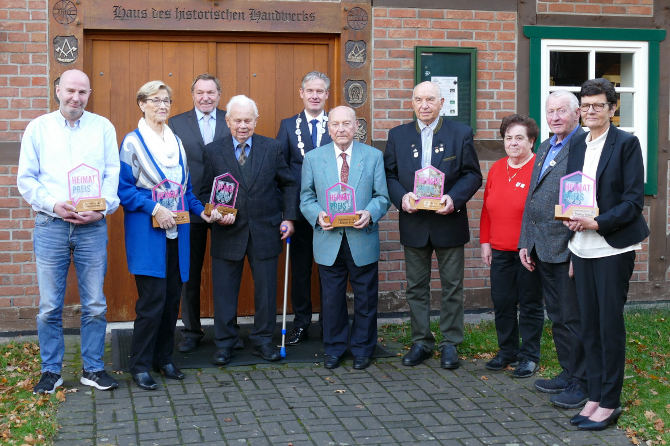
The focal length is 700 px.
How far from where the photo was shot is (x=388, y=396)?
487cm

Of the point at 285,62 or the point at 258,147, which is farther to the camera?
the point at 285,62

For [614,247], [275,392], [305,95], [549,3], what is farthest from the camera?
[549,3]

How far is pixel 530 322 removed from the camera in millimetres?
5406

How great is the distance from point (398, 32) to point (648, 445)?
452 centimetres

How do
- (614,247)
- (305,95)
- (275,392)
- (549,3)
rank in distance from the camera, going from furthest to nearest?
(549,3)
(305,95)
(275,392)
(614,247)

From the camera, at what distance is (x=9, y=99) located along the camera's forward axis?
20.8 feet

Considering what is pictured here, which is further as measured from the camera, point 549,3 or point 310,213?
point 549,3

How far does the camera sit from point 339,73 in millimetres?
6977

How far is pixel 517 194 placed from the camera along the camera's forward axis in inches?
210

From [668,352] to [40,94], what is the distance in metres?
5.97

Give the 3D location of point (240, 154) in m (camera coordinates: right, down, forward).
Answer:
(-0.75, -0.55, 5.62)

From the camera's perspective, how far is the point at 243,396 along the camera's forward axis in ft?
15.8

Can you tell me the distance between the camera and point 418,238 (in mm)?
5590

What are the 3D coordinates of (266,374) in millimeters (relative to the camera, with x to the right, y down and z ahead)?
(-524, 1149, 5352)

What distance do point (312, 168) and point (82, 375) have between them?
2328 millimetres

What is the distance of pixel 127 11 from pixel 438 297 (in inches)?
162

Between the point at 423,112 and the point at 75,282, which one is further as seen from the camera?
the point at 75,282

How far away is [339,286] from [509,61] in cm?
323

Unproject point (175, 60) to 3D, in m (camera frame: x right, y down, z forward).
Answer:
(-1.55, -1.58, 6.82)

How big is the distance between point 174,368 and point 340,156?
2078 millimetres

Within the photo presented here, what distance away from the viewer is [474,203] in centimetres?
728

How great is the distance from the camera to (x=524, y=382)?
5.19m
